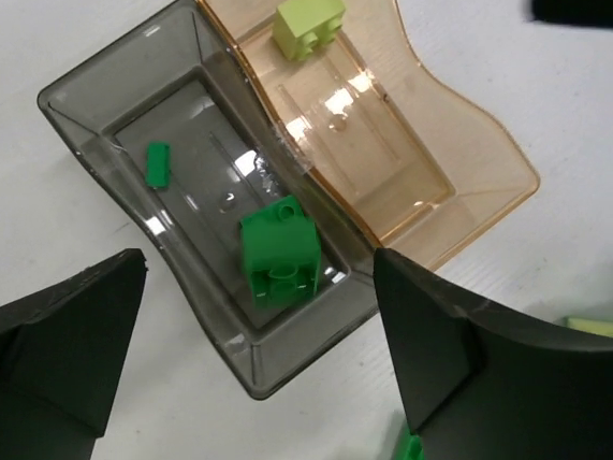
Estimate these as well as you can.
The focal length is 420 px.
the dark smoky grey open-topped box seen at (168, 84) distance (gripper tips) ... 13 cm
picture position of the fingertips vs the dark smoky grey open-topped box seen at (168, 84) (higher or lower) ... lower
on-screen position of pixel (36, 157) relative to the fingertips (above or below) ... above
